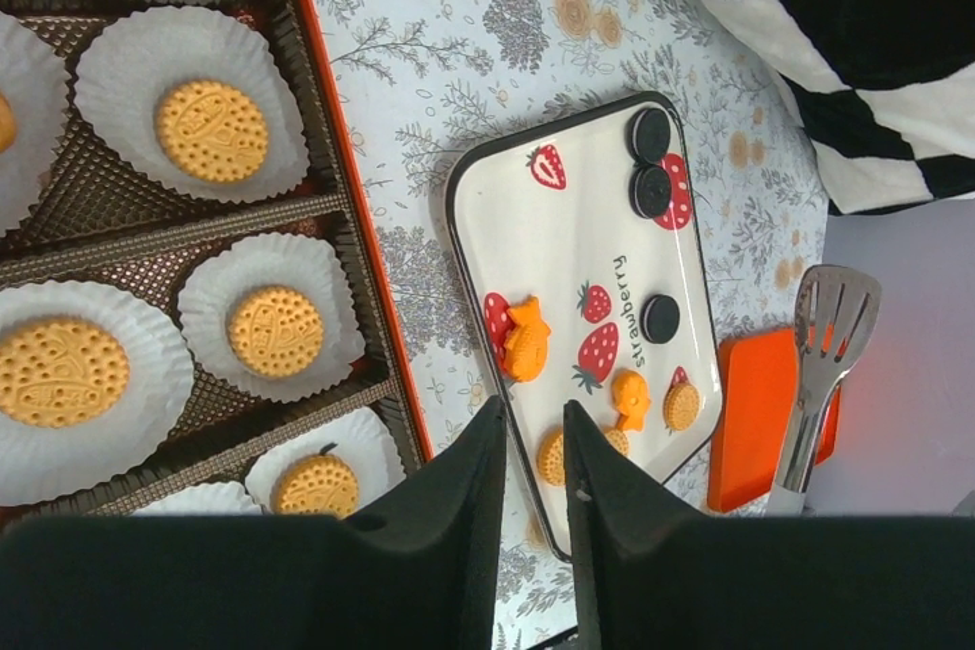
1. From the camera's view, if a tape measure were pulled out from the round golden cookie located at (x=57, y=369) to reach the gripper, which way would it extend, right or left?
Right
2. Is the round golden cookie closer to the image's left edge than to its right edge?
Yes
